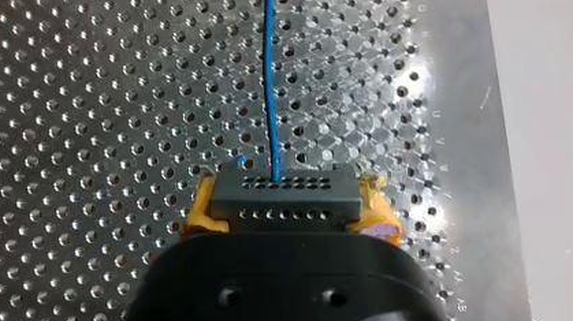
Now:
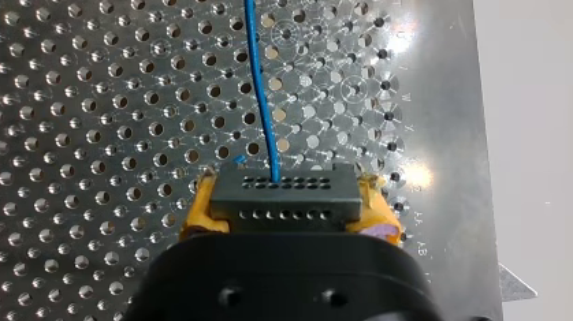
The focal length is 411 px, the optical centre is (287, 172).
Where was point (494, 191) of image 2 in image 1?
[525, 252]
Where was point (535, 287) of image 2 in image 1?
out of view
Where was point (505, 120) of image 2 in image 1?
[532, 188]
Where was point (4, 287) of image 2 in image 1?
out of view
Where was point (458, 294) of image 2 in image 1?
out of view
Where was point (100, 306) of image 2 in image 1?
out of view
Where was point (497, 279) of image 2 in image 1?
out of view
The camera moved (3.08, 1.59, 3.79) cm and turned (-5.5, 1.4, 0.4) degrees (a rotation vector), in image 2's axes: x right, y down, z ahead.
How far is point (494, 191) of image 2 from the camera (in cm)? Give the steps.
Same point in image 1: (525, 252)
Lens distortion: small
Corrected for the turn = (525, 252) rotated by (5.5, -1.4, -0.4) degrees = (509, 209)
Shift in y = 209 - 191 = 18 px
Pixels from centre = 209 - 172 = 37 px
Depth = (focal length * move down - pixels from centre * move ahead) / shift = (411 * 1.59 - 37 * 3.79) / 18 = (653.49 - 140.23) / 18 = 513.26 / 18 = 28.5 cm
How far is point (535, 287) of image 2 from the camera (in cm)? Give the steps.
Same point in image 1: out of view, so can't triangulate
Estimated depth: about 30.3 cm
